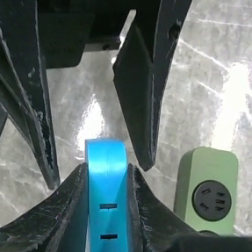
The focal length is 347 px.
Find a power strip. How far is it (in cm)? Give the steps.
Position in the image: (207, 187)
Opposite edges: (176, 187), (235, 193)
Span in pixels = sqrt((235 - 176)^2 + (193 - 187)^2) = 59 px
True span: about 5.4 cm
Depth = focal length * true span / span in pixels = 347 * 5.4 / 59 = 31.8 cm
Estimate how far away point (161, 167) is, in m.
0.355
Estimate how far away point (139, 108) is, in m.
0.205
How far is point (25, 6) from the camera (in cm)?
14.7
